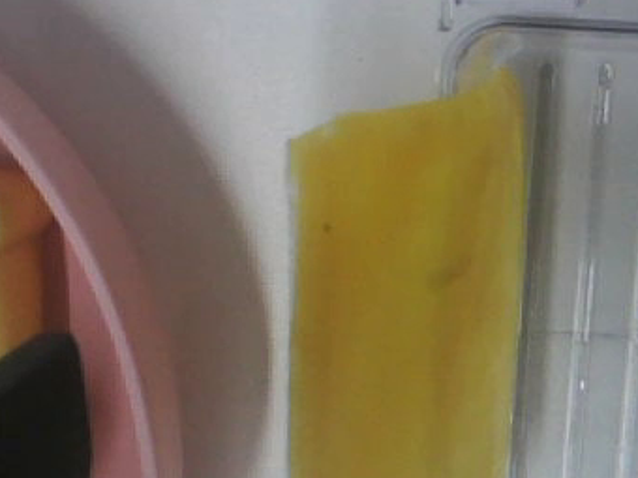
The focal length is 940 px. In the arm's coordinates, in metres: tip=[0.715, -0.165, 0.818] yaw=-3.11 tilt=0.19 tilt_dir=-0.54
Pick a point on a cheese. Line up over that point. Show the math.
Cheese: at (404, 355)
Going straight down, the gripper lands at: (424, 349)
Error right in the picture ≈ -0.003 m
Error up in the picture ≈ -0.001 m
Picture right, in the arm's axes = (cos(yaw), sin(yaw)) = (cos(-3.11), sin(-3.11)) = (-1.000, -0.032)
Picture up, in the arm's axes = (-sin(yaw), cos(yaw)) = (0.032, -1.000)
Move = error right · picture right + error up · picture up = -0.003 · (-1.000, -0.032) + (-0.001) · (0.032, -1.000) = (0.003, 0.001) m
Goal = tip + move = (0.715, -0.165) + (0.003, 0.001) = (0.718, -0.164) m
Length of the move = √(0.003² + 0.001²) = 0.003 m
Lined up before the move (within 0.02 m)? 0.003 < 0.02, so yes
